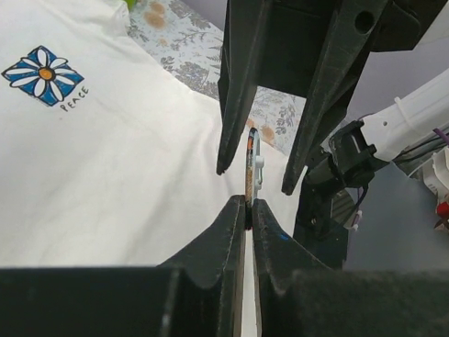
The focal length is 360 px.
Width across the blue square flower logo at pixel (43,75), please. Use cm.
Something like 7.3 cm.
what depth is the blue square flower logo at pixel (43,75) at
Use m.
Somewhere near 0.451 m.
